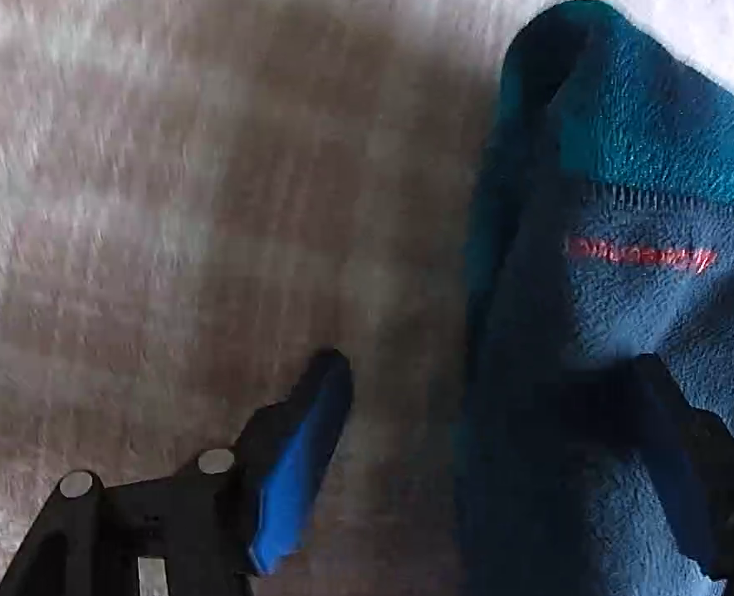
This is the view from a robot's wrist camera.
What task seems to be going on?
The gripper seems to be reaching for a piece of fabric, perhaps to pick it up or fold it.
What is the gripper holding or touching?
Nothing is clearly held; one finger is over or touching the dark blue fabric.
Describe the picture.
An open black gripper with a blue inner pad is above a soft navy and teal fabric item with red stitched lettering, lying on a brownish, faintly checked surface.
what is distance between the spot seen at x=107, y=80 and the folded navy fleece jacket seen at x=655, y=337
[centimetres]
15.3 centimeters
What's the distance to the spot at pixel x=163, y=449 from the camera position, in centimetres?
11.3 centimeters
